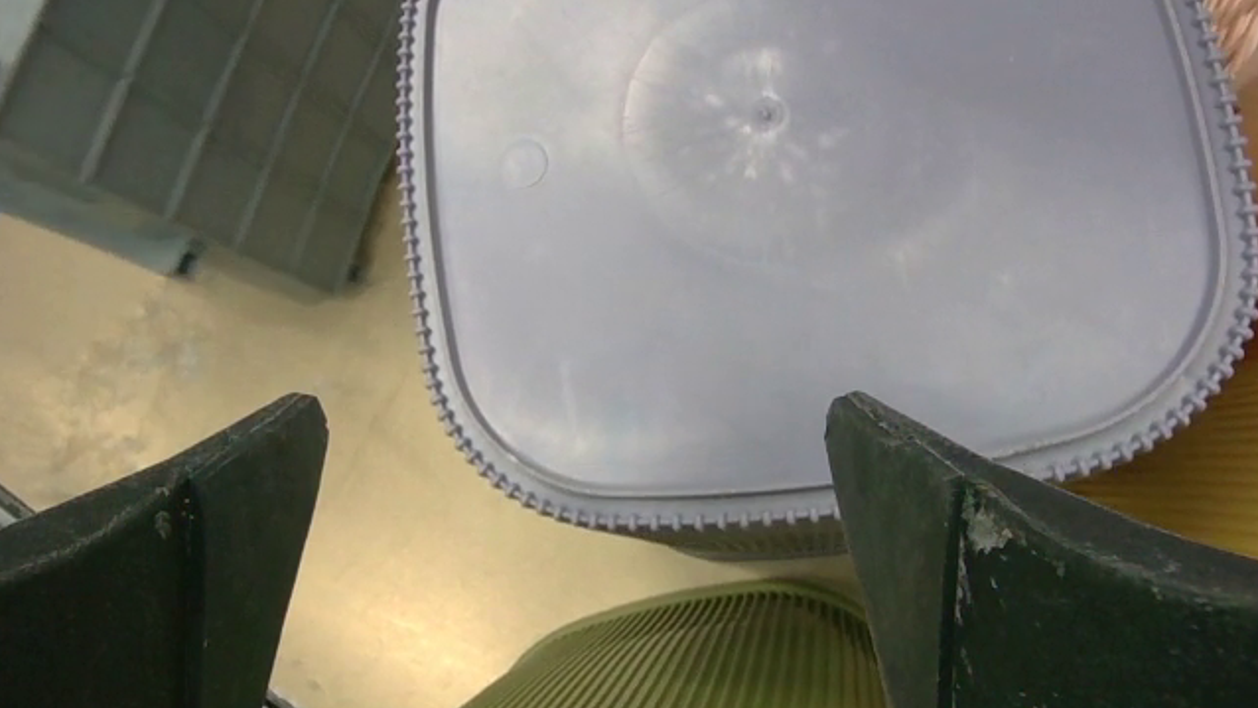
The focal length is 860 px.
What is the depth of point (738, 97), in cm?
21.6
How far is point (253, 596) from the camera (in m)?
0.12
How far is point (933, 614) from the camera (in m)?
0.11
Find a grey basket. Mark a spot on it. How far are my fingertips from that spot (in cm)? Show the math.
Where the fingertips would meet: pixel (573, 410), depth ≈ 15.0 cm
Grey basket: pixel (825, 150), depth ≈ 20.8 cm
Ahead = object depth - fingertip depth = 20.8 - 15.0 = 5.8 cm
Right of the fingertips ≈ 6.1 cm
Down from the fingertips ≈ -5.7 cm
Total distance = sqrt(ahead^2 + right^2 + down^2) = sqrt(5.8^2 + 6.1^2 + (-5.7)^2) = 10.2 cm
